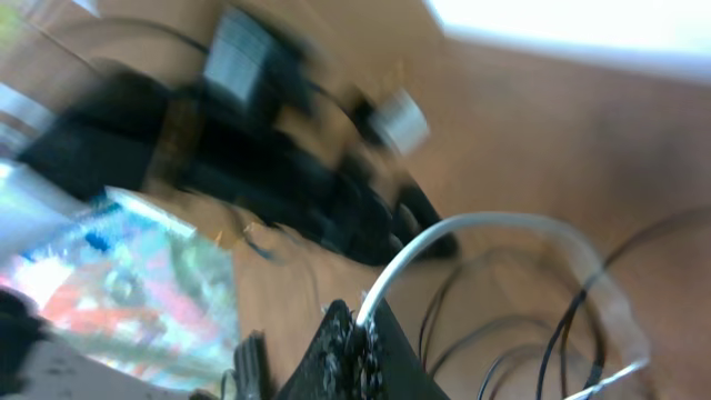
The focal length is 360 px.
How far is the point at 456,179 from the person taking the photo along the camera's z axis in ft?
1.918

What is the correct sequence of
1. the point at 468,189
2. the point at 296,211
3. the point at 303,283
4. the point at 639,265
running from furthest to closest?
the point at 303,283 → the point at 468,189 → the point at 639,265 → the point at 296,211

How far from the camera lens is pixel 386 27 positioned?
2.778 feet

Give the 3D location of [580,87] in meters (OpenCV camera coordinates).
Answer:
(0.333, -0.162, 0.521)

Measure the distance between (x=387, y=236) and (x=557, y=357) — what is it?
26.0 centimetres

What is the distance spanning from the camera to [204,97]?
213mm

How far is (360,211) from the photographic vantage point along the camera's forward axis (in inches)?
9.37

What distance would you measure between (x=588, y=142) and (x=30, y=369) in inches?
25.46

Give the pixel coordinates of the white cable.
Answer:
(469,220)

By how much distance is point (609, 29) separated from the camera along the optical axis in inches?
18.94

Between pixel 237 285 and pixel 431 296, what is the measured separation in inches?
21.21

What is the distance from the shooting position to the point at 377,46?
865mm

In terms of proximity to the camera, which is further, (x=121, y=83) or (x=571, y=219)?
(x=571, y=219)

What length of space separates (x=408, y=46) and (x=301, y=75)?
0.758 m

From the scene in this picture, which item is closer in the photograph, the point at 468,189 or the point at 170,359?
the point at 468,189

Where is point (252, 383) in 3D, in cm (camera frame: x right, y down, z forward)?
(-16.6, 31.0, 59.9)

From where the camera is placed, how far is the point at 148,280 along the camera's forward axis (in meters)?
0.981

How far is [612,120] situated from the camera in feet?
1.510
